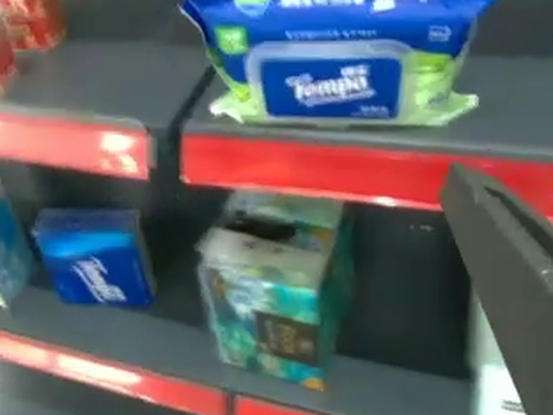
<question>Find the depth of the spot at pixel (454, 109).
A. 44cm
B. 29cm</question>
<answer>A</answer>
<question>What depth does the camera see the spot at pixel (403, 89) at?
A. 21cm
B. 40cm</question>
<answer>B</answer>
<question>Is the spot at pixel (429, 142) or is the spot at pixel (71, 70) the farther one from the camera?
A. the spot at pixel (71, 70)
B. the spot at pixel (429, 142)</question>
<answer>A</answer>
<question>What distance is there between the spot at pixel (210, 119) and the spot at pixel (178, 289)?
A. 66cm
B. 40cm</question>
<answer>B</answer>
